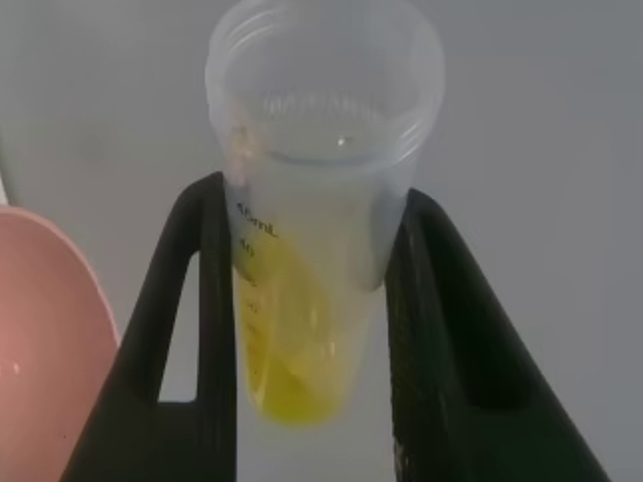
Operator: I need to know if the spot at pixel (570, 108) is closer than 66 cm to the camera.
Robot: yes
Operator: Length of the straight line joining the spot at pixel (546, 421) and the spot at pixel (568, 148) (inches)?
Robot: 9.1 in
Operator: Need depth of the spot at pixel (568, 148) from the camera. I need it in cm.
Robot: 28.8 cm
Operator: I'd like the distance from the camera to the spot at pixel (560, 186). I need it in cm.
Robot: 29.4 cm
